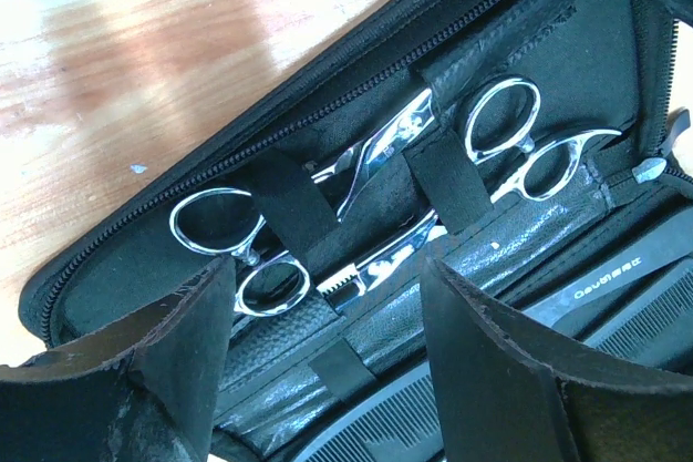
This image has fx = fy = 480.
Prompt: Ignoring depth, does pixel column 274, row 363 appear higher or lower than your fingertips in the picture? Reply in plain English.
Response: In the picture, pixel column 274, row 363 appears lower than the fingertips.

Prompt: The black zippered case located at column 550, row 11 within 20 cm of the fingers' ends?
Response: Yep

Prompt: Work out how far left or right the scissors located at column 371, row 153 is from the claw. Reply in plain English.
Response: Something like 1.3 cm right.

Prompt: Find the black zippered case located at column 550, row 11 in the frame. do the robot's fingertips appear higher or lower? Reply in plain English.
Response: In the frame, the robot's fingertips appear lower than the black zippered case located at column 550, row 11.

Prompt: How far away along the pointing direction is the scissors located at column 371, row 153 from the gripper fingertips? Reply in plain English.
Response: It's 2.5 cm.

